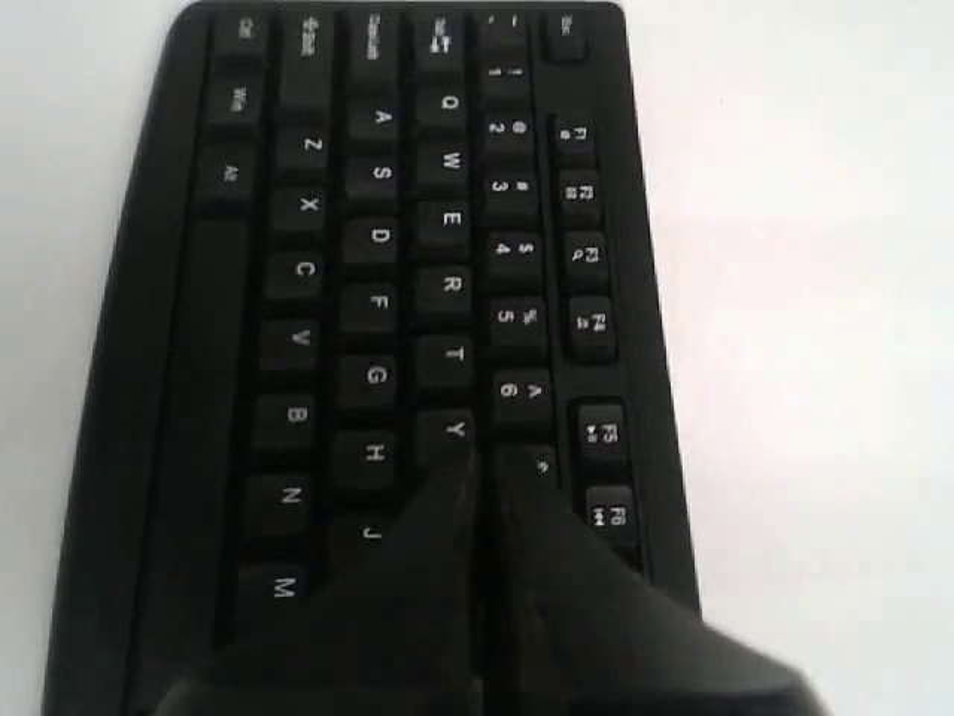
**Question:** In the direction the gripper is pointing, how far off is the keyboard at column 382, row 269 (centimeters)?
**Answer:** 8.3

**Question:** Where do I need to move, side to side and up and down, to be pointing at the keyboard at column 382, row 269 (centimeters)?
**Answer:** left: 2.5 / up: 2.1

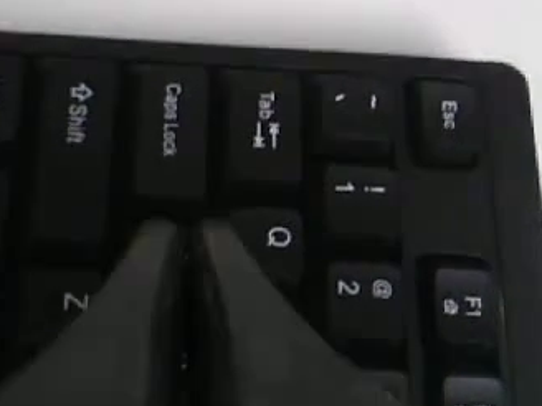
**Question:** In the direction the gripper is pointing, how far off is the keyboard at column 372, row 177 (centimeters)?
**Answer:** 4.4

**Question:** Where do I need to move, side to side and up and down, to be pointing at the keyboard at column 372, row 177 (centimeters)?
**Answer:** right: 3.8 / up: 0.2

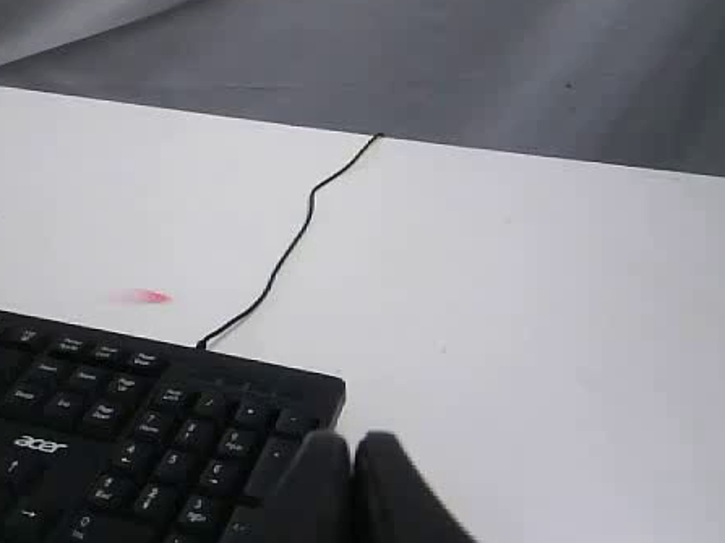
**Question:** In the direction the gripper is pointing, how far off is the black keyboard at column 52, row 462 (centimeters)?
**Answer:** 18.4

